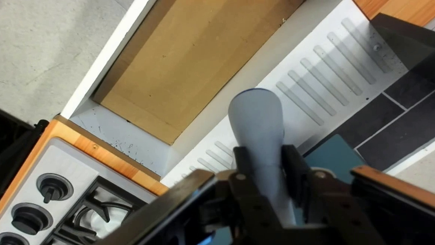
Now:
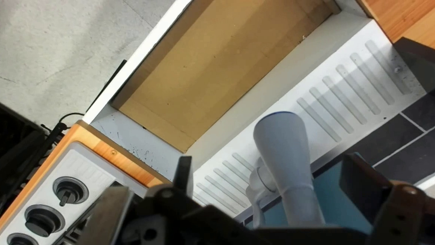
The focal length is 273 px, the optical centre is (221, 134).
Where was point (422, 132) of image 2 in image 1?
[403, 110]
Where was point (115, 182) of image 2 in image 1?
[98, 177]
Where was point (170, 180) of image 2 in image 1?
[156, 172]
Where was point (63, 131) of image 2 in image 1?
[45, 128]
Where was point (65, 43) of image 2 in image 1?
[52, 41]
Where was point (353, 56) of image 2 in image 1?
[330, 36]
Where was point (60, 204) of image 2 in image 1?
[45, 201]
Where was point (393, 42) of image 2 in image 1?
[370, 18]
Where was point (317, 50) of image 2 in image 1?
[295, 32]
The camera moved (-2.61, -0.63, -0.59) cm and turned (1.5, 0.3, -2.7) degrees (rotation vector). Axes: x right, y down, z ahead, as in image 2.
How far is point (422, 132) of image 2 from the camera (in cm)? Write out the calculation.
Match in image 1: (403, 110)
Lens distortion: small
Corrected for the turn = (403, 110) rotated by (-1.5, -0.3, 2.7) degrees = (401, 126)
Parallax in x = 401 − 422 = -21 px
Pixels from centre = 401 − 221 = 180 px
Depth = (focal length × move right − pixels from centre × move ahead) / parallax = (273 × (-2.61) − 180 × (-0.59)) / (-21) = (-712.53 − (-106.2)) / (-21) = -606.33 / (-21) = 28.9 cm
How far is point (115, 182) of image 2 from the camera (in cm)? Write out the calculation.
Match in image 1: (98, 177)
Lens distortion: small
Corrected for the turn = (98, 177) rotated by (-1.5, -0.3, 2.7) degrees = (94, 179)
Parallax in x = 94 − 115 = -21 px
Pixels from centre = 94 − 221 = -127 px
Depth = (focal length × move right − pixels from centre × move ahead) / parallax = (273 × (-2.61) − (-127) × (-0.59)) / (-21) = (-712.53 − 74.93) / (-21) = -787.46 / (-21) = 37.5 cm
